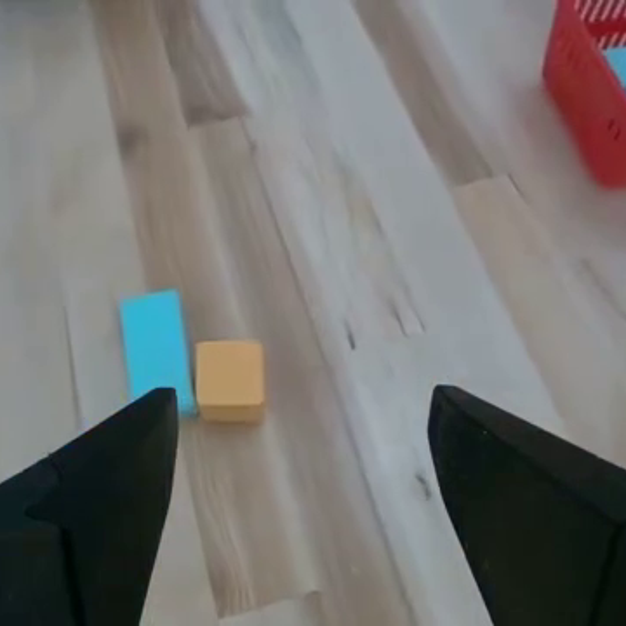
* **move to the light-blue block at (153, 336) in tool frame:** Left by 5.8cm, then down by 4.7cm, then forward by 15.1cm
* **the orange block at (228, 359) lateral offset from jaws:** Left by 2.2cm
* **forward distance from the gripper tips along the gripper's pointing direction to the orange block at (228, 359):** 12.9cm
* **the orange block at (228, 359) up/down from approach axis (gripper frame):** Down by 4.8cm
